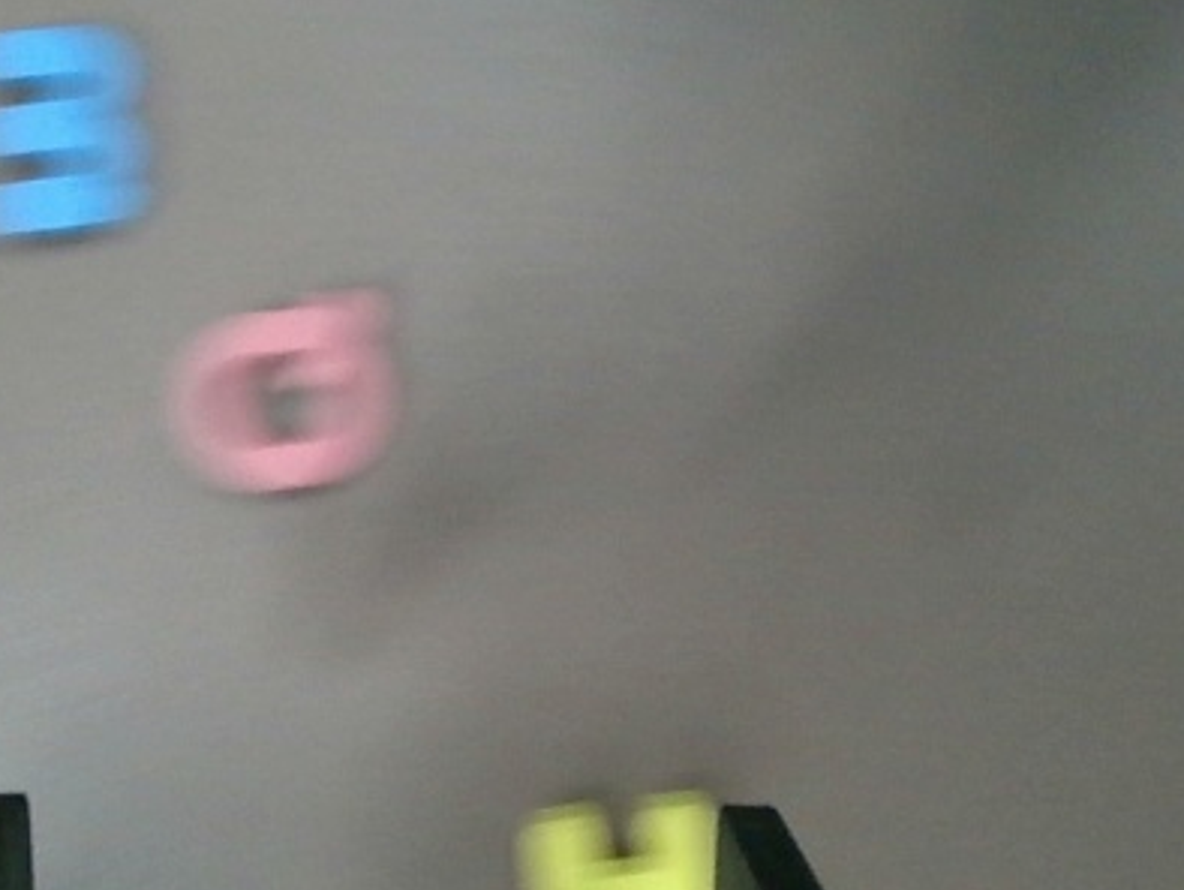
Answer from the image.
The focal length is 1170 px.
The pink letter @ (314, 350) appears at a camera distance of 20.9 cm.
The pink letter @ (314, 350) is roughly 4.1 cm across.
